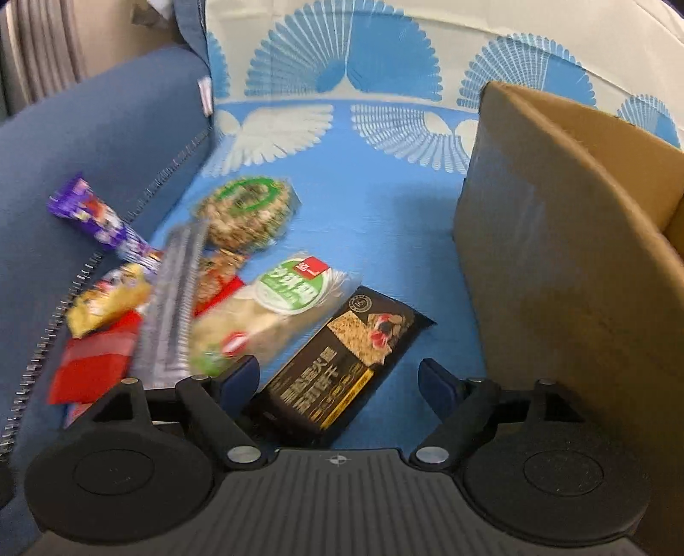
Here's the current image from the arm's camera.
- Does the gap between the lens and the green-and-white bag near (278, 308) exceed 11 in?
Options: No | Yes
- No
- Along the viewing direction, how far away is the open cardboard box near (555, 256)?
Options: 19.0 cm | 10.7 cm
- 10.7 cm
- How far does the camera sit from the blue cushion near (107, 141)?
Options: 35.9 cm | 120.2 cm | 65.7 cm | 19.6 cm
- 19.6 cm
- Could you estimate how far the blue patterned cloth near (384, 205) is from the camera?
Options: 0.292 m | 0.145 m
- 0.292 m
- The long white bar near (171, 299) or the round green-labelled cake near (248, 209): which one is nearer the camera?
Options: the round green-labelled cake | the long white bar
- the long white bar
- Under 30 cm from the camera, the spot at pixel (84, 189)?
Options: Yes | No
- Yes
